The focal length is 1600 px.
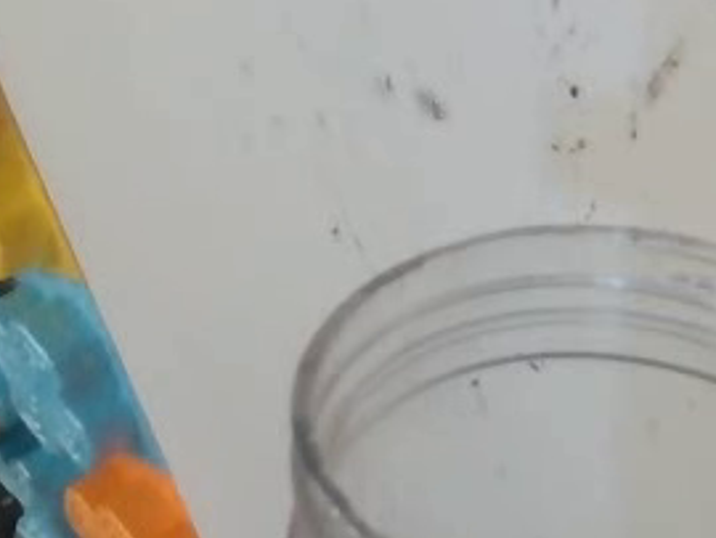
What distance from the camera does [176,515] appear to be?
3.430 feet

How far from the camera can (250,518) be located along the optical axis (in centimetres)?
70.5

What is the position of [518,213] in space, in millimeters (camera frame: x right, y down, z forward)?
(44, -15, 443)

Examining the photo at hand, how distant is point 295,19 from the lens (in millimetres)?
482

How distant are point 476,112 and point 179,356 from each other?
27.6 centimetres

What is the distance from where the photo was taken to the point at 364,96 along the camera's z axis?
474 mm

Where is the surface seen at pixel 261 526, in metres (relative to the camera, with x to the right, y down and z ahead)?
(-0.042, 0.113, 0.698)

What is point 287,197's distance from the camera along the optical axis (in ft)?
1.76

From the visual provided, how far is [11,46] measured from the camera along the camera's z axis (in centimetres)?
65.3

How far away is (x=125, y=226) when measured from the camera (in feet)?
2.14

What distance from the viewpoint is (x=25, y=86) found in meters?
0.66

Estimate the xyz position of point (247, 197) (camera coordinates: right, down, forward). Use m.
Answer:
(-0.038, -0.025, 0.560)

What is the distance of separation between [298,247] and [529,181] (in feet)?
0.44

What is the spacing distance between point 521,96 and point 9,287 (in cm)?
71.8

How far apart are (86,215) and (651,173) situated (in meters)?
0.34

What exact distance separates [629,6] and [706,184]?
0.04 meters

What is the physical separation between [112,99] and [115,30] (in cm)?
3.6

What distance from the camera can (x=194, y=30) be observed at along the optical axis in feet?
1.74
